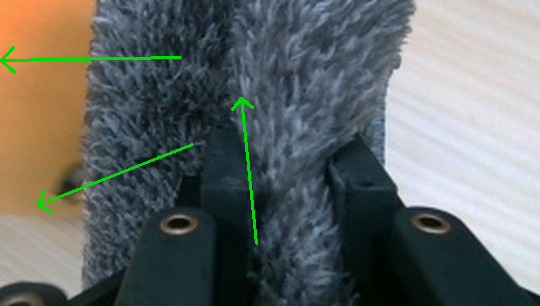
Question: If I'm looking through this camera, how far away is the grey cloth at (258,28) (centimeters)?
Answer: Approximately 8.7 centimetres.

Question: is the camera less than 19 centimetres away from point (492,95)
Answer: No.

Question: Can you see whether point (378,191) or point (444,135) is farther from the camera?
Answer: Point (444,135).

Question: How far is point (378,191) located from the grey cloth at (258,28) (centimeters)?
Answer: Approximately 3.8 centimetres.

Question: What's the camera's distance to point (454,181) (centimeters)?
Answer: Approximately 25.4 centimetres.

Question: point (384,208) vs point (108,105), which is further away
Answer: Point (108,105).

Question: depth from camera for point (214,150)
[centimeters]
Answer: Approximately 9.1 centimetres.

